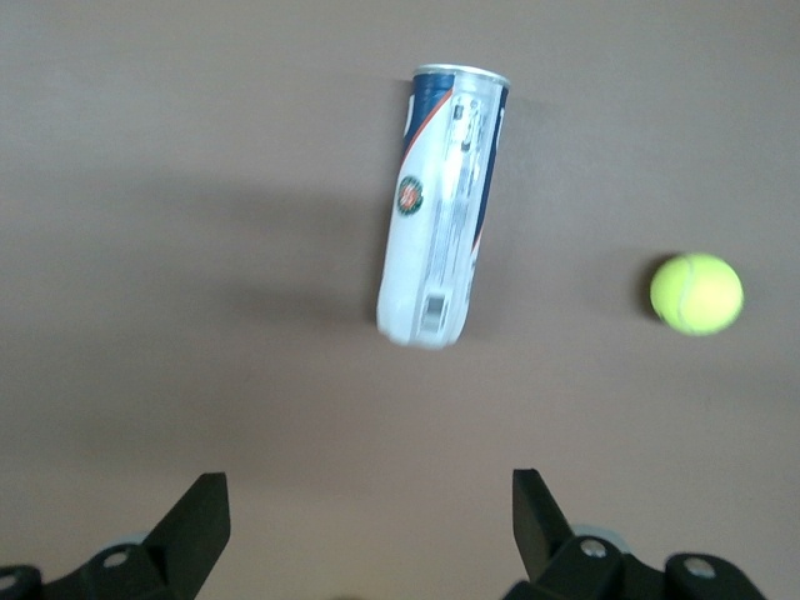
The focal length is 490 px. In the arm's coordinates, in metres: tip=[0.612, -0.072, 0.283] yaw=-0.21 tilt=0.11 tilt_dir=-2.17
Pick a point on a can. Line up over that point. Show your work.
Can: at (456, 103)
Going straight down, the gripper lands at: (398, 314)
Error right in the image ≈ 0.043 m
Error up in the image ≈ 0.156 m
Image right, in the arm's axes = (cos(yaw), sin(yaw)) = (cos(-0.21), sin(-0.21)) = (0.978, -0.208)
Image up, in the arm's axes = (-sin(yaw), cos(yaw)) = (0.208, 0.978)
Move = error right × image right + error up × image up = 0.043 × (0.978, -0.208) + 0.156 × (0.208, 0.978) = (0.075, 0.144) m
New position = tip + move = (0.612, -0.072) + (0.075, 0.144) = (0.687, 0.072) m
Length of the move = √(0.075² + 0.144²) = 0.162 m
Lined up before the move (within 0.02 m)? 0.162 ≥ 0.02, so no
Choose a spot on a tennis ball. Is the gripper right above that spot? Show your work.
Tennis ball: at (695, 288)
Going straight down, the gripper lands at: (398, 314)
Error right in the image ≈ 0.237 m
Error up in the image ≈ 0.019 m
Image right, in the arm's axes = (cos(yaw), sin(yaw)) = (cos(-0.21), sin(-0.21)) = (0.978, -0.208)
Image up, in the arm's axes = (-sin(yaw), cos(yaw)) = (0.208, 0.978)
Move = error right × image right + error up × image up = 0.237 × (0.978, -0.208) + 0.019 × (0.208, 0.978) = (0.236, -0.031) m
New position = tip + move = (0.612, -0.072) + (0.236, -0.031) = (0.848, -0.103) m
Length of the move = √(0.236² + (-0.031)²) = 0.238 m
Lined up (within 0.02 m)? 0.238 ≥ 0.02, so no
